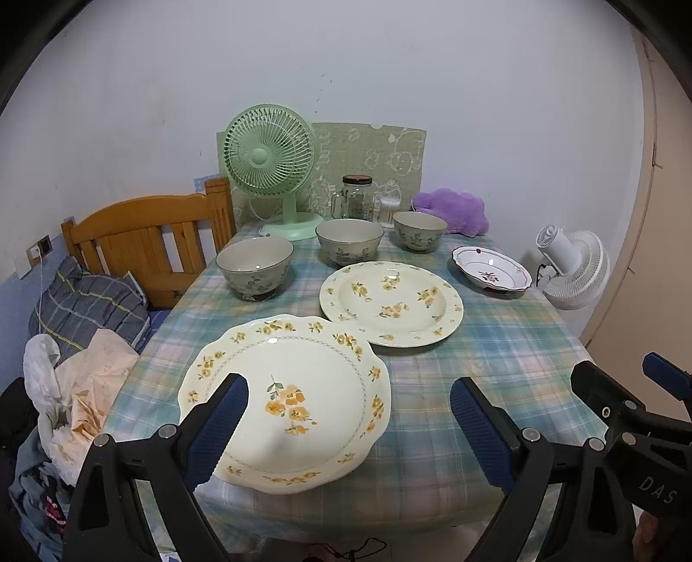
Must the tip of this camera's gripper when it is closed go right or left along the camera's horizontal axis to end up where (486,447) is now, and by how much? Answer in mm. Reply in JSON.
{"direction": "right", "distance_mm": 48}

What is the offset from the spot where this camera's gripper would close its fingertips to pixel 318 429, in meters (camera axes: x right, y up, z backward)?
(-0.028, -0.088, -0.101)

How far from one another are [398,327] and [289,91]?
66.4 cm

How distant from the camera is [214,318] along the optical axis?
369 millimetres

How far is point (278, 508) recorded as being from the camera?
0.170m

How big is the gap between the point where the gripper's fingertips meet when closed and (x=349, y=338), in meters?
0.172

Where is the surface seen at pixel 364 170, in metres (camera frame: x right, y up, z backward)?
(0.045, 0.365, -0.680)

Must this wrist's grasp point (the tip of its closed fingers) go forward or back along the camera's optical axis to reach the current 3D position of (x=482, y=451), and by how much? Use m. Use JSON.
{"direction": "back", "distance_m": 0.055}

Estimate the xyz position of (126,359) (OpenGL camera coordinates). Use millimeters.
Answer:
(-570, -149, -493)

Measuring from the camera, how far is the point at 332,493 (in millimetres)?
186

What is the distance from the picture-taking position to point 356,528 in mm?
161

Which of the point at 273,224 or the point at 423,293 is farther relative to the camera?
the point at 273,224

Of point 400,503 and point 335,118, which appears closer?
point 400,503

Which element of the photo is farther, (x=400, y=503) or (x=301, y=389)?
(x=301, y=389)

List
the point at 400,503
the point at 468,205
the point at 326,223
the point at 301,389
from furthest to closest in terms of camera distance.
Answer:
the point at 468,205
the point at 326,223
the point at 301,389
the point at 400,503

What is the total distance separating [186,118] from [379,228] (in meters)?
0.685

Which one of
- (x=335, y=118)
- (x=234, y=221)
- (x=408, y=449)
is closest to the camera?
(x=408, y=449)

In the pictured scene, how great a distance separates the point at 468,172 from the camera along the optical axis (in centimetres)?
66.6

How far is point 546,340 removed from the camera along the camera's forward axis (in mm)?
341

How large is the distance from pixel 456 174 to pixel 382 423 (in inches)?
28.50

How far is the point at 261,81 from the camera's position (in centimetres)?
51.0

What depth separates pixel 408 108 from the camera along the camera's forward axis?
0.567 m

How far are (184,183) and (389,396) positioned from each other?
2.781ft

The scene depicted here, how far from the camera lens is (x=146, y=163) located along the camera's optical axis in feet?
1.993

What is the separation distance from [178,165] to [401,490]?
944mm

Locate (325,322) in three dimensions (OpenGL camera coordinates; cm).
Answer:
(-2.8, -2.6, -31.9)

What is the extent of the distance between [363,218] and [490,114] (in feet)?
1.698
